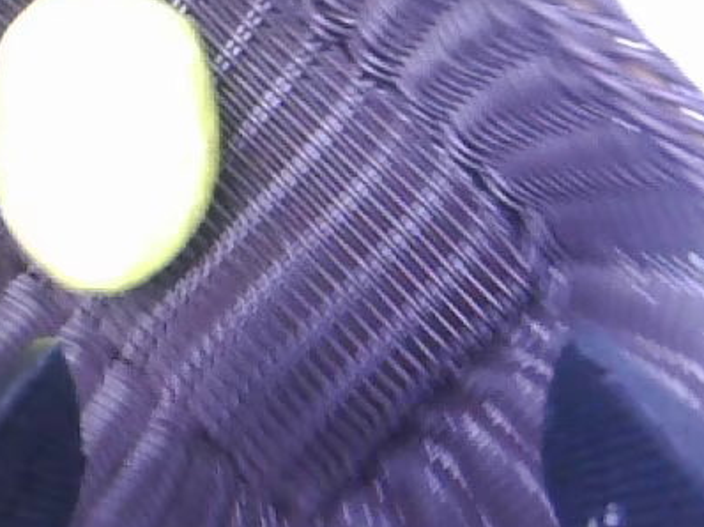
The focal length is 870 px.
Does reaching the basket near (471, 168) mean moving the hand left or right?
Right.
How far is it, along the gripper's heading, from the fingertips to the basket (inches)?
6.3 inches.
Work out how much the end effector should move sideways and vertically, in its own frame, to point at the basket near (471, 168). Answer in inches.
2.1 inches right and 1.0 inches down.
